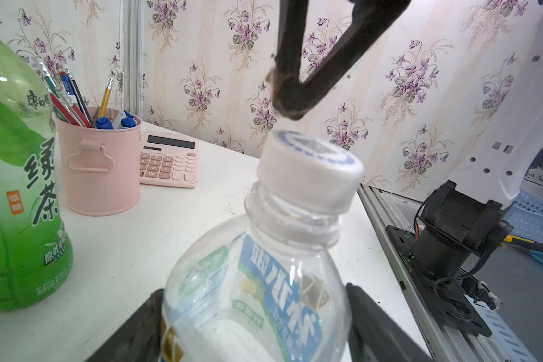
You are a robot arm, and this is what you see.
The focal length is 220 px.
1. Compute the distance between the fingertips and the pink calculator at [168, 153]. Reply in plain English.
The gap is 41.7 cm.
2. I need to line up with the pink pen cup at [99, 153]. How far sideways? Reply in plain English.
18.9 cm to the left, approximately.
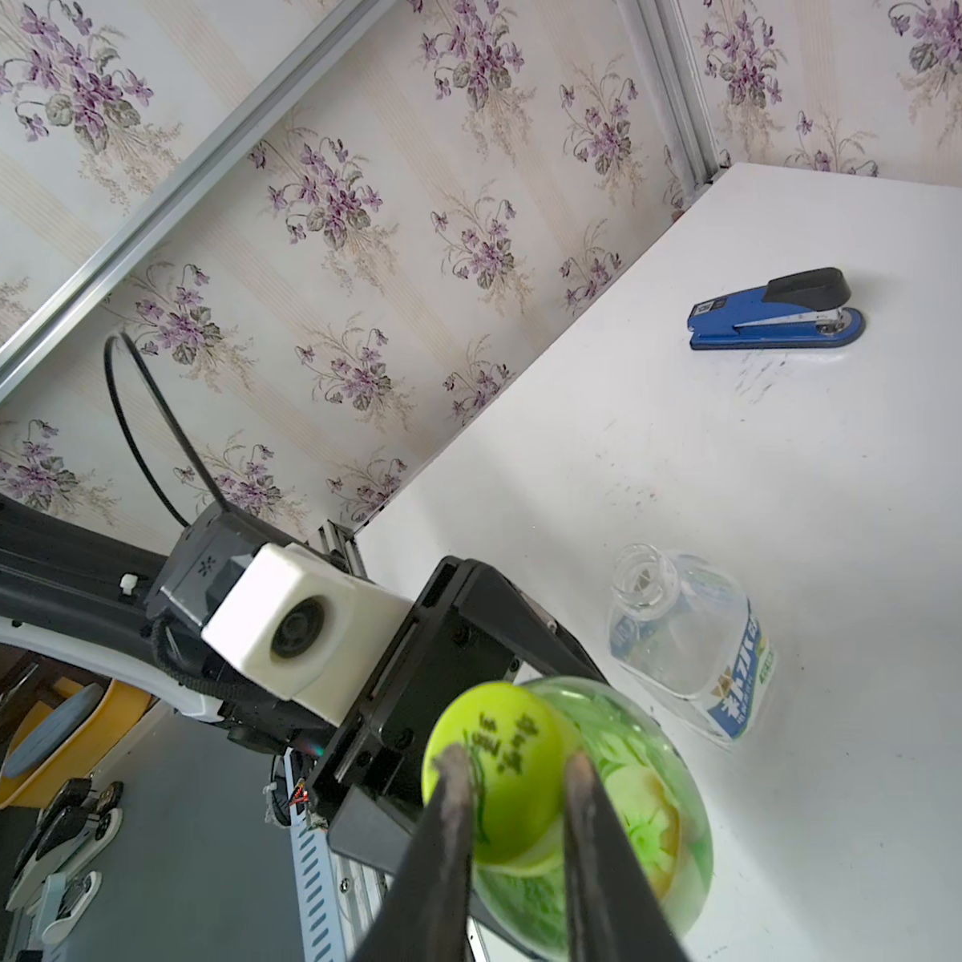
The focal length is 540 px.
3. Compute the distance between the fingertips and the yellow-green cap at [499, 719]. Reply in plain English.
The gap is 1.1 cm.
